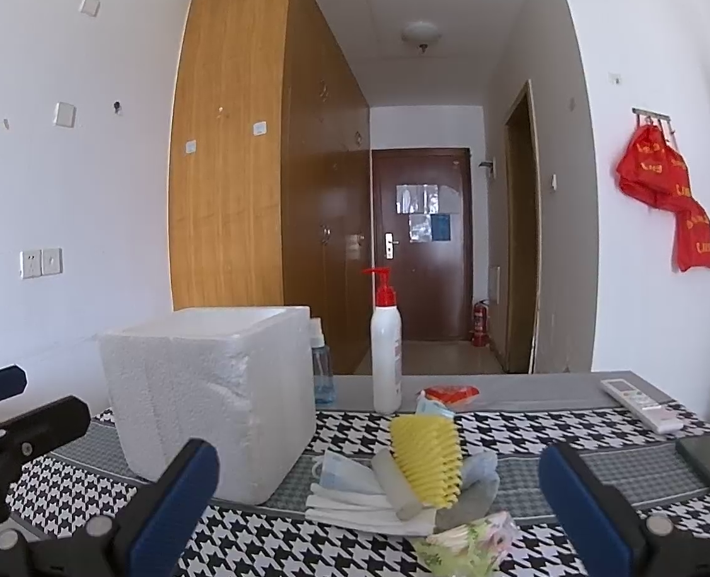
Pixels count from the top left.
* **closer to camera (the folded white cloths at <359, 511> vs the tabletop at <535, 382>):** the folded white cloths
* **point <356, 316> depth from viewpoint:** 321cm
* **point <383, 473> distance from viewpoint:** 32cm
* **point <547, 378> distance from lens:** 61cm
* **sensor-to-point <223, 494> distance:** 31cm
